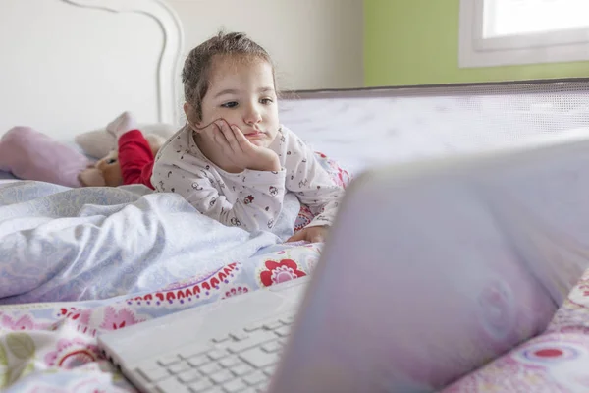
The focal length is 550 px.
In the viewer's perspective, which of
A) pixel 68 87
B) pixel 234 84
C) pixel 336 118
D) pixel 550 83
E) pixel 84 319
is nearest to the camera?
pixel 84 319

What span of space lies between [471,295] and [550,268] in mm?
98

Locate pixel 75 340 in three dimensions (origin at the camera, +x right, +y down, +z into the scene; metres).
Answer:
(-0.20, 0.13, 0.49)

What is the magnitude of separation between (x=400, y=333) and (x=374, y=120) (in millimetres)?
996

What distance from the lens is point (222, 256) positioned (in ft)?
2.48

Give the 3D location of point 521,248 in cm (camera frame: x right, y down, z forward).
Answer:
(14, 3, 34)

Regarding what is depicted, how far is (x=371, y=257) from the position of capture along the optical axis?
0.84 ft

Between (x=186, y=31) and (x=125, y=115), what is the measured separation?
28.0 inches

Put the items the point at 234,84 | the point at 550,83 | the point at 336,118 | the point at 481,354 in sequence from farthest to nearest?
1. the point at 336,118
2. the point at 234,84
3. the point at 550,83
4. the point at 481,354

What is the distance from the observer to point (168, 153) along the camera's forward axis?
108 centimetres

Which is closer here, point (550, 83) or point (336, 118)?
point (550, 83)

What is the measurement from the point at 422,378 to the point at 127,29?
1989 mm

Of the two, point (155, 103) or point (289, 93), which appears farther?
point (155, 103)

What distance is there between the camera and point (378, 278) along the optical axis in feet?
0.86

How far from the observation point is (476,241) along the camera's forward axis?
30cm

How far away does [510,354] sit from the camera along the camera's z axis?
409mm

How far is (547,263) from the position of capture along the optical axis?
14.8 inches

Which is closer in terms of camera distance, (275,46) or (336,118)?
(336,118)

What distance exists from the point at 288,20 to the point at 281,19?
0.12 ft

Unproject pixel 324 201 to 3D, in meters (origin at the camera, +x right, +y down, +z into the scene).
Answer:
(0.06, 0.01, 1.16)

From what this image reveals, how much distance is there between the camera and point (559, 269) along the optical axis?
396 mm

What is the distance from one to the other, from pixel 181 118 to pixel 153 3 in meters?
0.45

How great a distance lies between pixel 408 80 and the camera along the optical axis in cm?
257
